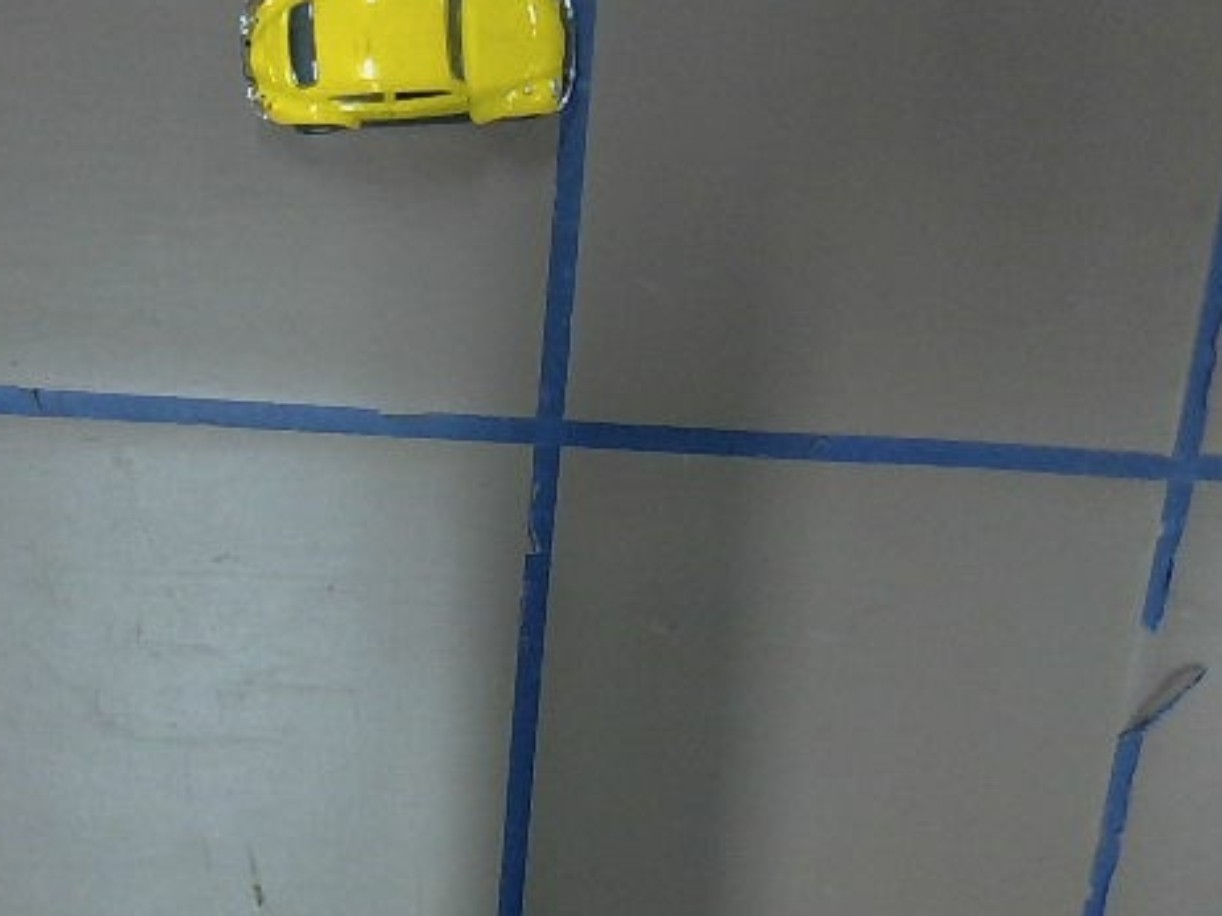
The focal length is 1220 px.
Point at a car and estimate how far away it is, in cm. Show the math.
Location: (373, 48)
Edge pixels: (242, 59), (574, 39)
Apparent size = sqrt((574 - 242)^2 + (59 - 39)^2) = 333 px
Actual size: about 11.3 cm
Depth = focal length * actual size / apparent size = 1220 * 11.3 / 333 = 41.4 cm
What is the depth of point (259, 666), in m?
0.478
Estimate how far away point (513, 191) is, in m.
0.439
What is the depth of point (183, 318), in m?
0.448
